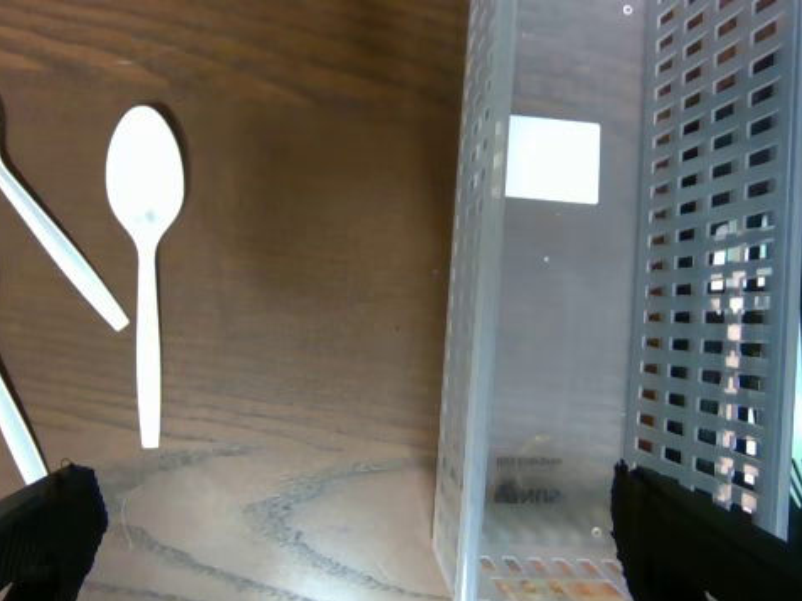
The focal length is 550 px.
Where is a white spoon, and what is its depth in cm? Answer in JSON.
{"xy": [147, 187], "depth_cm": 27.7}
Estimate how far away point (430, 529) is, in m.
0.292
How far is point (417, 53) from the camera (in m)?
0.296
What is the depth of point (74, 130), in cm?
27.7
